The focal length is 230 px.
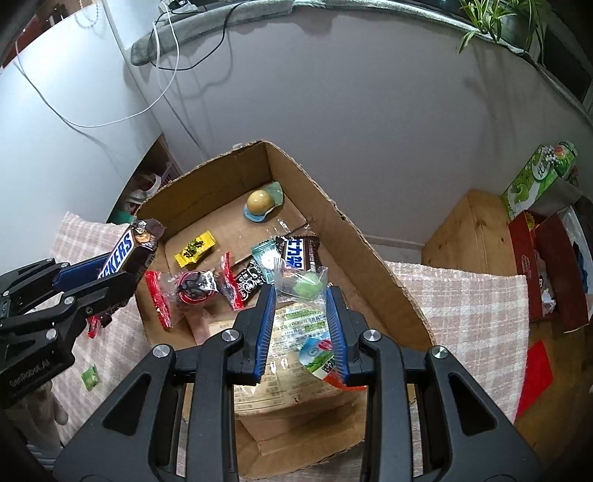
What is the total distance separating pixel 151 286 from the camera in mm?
167

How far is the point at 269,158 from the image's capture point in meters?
0.235

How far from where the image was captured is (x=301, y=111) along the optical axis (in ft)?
1.557

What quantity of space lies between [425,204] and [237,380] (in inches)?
29.69

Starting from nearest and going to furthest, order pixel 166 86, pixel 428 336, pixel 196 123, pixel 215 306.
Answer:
pixel 428 336, pixel 215 306, pixel 166 86, pixel 196 123

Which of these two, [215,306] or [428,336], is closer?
[428,336]

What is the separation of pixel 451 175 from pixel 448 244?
24.7 centimetres

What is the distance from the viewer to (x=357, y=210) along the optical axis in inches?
30.55

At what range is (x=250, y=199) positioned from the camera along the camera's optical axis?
23.0 centimetres

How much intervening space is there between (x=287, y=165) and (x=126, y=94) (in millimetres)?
574

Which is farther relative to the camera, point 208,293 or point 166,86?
point 166,86

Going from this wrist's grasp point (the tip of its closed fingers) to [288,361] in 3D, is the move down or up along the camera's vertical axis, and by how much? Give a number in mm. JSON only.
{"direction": "down", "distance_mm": 51}

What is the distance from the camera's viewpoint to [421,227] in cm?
77.8

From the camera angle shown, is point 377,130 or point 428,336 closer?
point 428,336

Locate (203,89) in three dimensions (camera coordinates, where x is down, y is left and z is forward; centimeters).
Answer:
(-35.6, 23.2, 44.5)

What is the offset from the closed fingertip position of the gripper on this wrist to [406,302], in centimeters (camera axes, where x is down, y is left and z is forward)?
(0.9, -7.1, 0.7)

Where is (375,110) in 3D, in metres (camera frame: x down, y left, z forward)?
(-0.271, -0.170, 0.429)

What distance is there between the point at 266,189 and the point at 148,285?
158 mm

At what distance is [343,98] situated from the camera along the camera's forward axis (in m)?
0.422

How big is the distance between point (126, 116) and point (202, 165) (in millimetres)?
493

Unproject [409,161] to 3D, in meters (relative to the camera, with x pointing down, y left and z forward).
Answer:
(-0.192, -0.294, 0.529)

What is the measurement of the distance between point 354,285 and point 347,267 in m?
0.018

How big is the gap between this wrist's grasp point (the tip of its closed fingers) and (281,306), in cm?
4.2

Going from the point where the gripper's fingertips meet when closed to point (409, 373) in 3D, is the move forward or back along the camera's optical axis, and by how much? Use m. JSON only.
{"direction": "back", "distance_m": 0.068}

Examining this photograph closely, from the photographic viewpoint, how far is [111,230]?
0.844 ft

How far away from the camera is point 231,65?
38.5cm

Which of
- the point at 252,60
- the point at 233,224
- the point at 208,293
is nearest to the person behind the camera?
the point at 208,293
